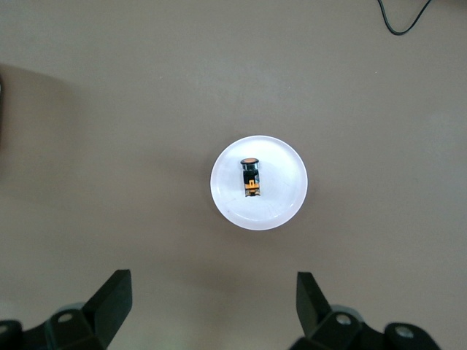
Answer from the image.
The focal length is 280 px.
[request] Before grasping the plate near column 281, row 167, what lateral and vertical alignment move is needed? Round it.
[reply] Slide 10 centimetres right and 3 centimetres up.
